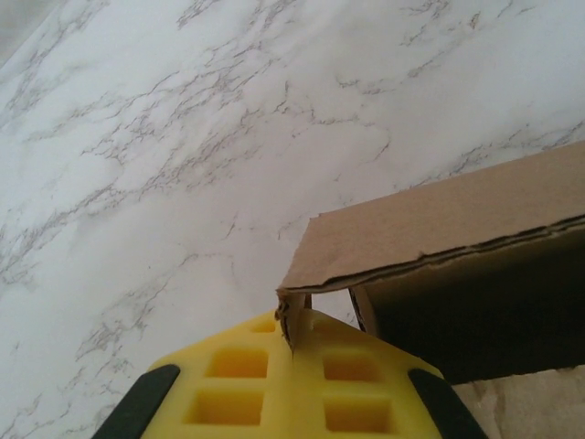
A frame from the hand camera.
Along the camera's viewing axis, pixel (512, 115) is 24 cm out.
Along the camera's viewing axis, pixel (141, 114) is 33 cm out.
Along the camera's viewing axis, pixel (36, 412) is 29 cm out.
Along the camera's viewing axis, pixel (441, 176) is 24 cm out.
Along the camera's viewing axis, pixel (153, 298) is 28 cm out.
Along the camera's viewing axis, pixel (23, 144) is 37 cm out.
